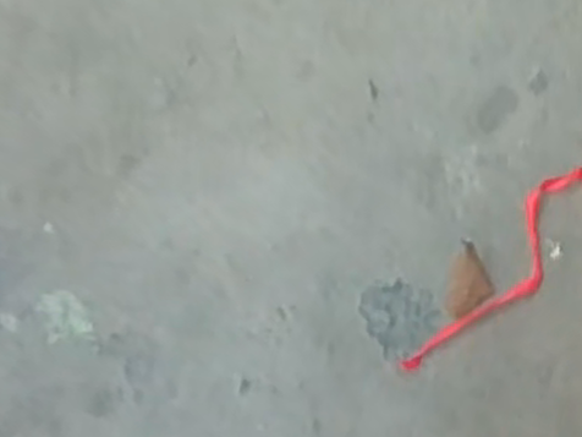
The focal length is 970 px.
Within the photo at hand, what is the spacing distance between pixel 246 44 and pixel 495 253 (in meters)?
0.20

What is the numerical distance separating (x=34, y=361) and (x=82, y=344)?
1.21 inches

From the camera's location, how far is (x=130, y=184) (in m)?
0.63

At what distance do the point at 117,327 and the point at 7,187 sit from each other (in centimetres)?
10.9

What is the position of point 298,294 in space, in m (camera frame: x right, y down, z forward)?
(0.006, 0.047, 0.602)

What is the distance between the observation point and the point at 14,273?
627 mm

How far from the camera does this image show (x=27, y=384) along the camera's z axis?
0.62 meters

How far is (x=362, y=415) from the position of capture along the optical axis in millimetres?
590

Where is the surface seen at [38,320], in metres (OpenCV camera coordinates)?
(-0.150, 0.063, 0.617)

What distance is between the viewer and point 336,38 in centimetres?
60.9

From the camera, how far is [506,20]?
0.60 m

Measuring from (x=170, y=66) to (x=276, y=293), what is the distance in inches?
6.08

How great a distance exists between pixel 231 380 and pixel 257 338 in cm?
3.0

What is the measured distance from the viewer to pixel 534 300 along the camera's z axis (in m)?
0.59

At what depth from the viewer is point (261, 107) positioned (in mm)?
617

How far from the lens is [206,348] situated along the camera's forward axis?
604 mm

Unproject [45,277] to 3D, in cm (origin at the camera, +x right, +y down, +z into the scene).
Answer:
(-14.6, 3.7, 62.2)

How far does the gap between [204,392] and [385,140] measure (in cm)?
19.0
